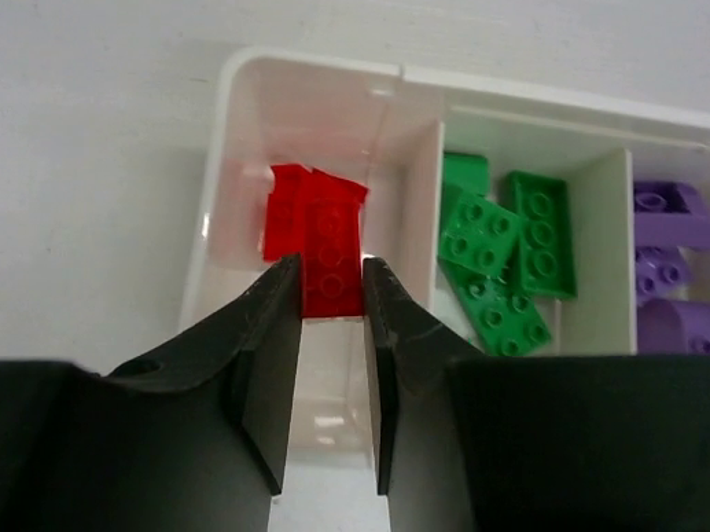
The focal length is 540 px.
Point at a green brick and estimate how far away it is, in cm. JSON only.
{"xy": [543, 264], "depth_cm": 26.9}
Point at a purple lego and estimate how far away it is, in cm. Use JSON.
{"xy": [670, 215], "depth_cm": 25.0}
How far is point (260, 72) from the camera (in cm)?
20.4
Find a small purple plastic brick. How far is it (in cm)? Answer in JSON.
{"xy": [662, 267], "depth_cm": 27.2}
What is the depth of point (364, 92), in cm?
21.5
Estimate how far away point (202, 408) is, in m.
0.059
